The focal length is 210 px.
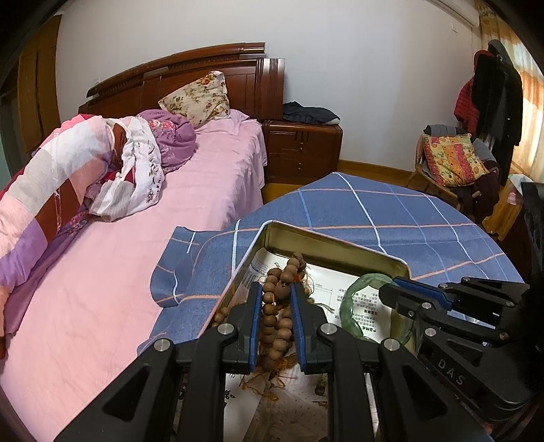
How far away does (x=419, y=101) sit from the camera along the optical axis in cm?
126.4

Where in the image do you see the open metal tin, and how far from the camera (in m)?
(326,243), 0.195 m

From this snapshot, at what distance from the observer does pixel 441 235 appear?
26.3 centimetres

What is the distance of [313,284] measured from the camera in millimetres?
199

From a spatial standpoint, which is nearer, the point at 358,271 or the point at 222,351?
the point at 222,351

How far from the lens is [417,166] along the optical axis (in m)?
1.001

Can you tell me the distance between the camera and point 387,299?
0.466 feet

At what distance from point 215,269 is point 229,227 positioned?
0.070 m

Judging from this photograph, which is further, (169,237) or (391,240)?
(169,237)

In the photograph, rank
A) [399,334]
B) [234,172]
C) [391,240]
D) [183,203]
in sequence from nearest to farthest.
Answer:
[399,334] < [391,240] < [183,203] < [234,172]

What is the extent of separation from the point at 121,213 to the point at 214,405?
62.8cm

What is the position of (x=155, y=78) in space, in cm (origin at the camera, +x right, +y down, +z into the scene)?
(-91.3, -120.2, 107.6)

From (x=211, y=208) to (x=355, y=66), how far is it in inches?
64.80

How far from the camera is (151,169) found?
1.831 feet

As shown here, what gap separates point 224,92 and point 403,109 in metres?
1.512

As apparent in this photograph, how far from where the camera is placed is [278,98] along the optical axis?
1.205 meters

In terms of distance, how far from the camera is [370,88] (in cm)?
128.7

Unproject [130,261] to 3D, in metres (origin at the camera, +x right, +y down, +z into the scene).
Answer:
(-0.321, 0.061, 0.389)
